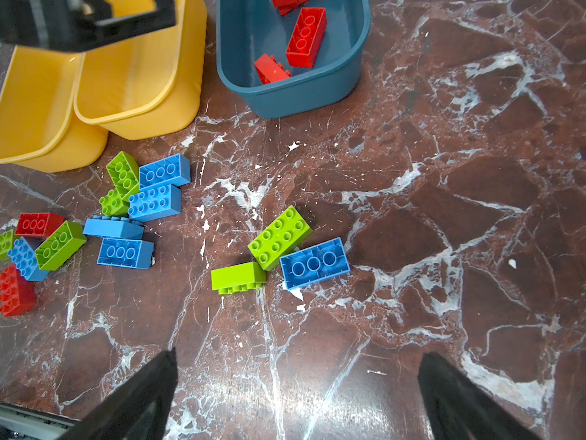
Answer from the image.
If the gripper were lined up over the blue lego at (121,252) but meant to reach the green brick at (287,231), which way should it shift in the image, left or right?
Right
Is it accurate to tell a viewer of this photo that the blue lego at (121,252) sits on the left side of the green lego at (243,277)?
Yes
